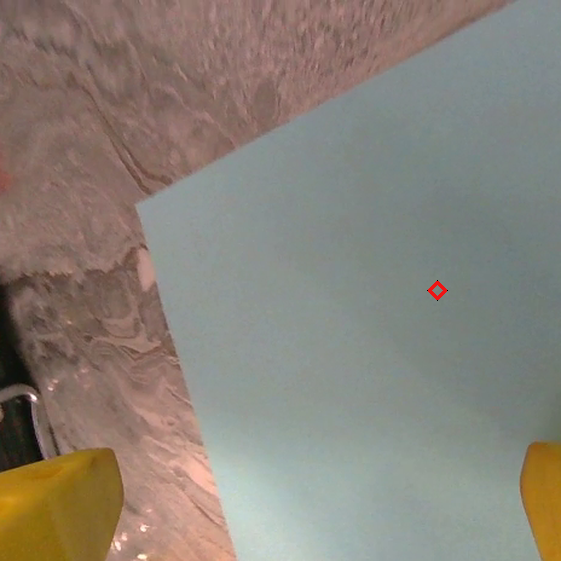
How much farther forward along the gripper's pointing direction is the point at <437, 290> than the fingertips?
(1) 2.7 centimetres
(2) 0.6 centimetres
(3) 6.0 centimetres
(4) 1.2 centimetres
1
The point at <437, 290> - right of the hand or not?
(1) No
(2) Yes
2
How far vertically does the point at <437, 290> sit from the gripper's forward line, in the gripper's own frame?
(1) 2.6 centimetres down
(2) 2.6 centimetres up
2
